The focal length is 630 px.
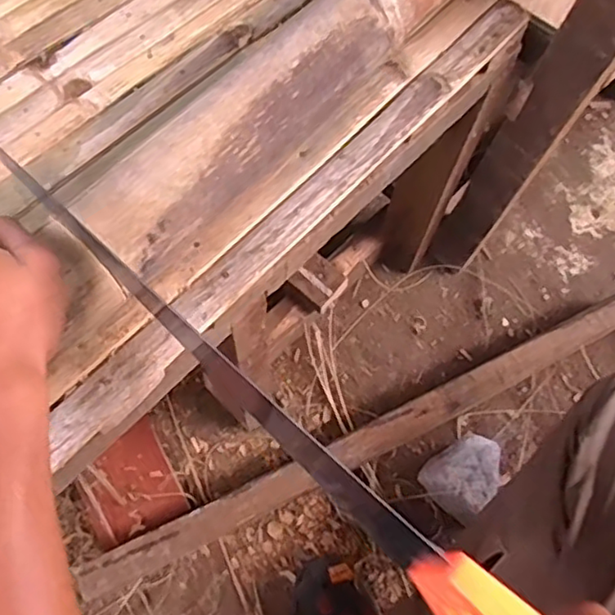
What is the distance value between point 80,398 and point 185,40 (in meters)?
0.308

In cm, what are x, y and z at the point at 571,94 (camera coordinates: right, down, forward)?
(25.6, -20.7, 60.9)

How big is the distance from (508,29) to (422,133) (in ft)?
0.390

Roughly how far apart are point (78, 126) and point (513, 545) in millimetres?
532

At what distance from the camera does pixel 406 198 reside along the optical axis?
80.9 cm

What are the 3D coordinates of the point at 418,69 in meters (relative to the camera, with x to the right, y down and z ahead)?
(0.090, -0.194, 0.512)

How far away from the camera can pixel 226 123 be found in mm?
391

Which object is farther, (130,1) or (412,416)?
(412,416)

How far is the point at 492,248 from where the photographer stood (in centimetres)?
95.1

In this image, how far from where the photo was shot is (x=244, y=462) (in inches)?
32.22

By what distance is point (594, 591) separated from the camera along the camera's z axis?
0.547 meters

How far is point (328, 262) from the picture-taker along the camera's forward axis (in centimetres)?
83.9

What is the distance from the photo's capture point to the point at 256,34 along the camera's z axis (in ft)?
1.705

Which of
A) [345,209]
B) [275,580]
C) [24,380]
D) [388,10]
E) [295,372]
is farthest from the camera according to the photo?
[295,372]

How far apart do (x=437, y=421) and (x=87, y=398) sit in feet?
1.686

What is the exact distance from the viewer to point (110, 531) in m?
0.757

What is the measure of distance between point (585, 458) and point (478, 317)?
35.3cm

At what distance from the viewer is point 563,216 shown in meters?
0.987

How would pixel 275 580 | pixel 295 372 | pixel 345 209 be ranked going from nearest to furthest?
1. pixel 345 209
2. pixel 275 580
3. pixel 295 372

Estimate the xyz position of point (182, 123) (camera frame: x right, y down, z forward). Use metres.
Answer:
(-0.077, -0.113, 0.388)

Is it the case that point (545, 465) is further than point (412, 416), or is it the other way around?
point (412, 416)

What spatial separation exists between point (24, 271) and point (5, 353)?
0.144 feet

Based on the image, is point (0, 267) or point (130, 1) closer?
point (0, 267)
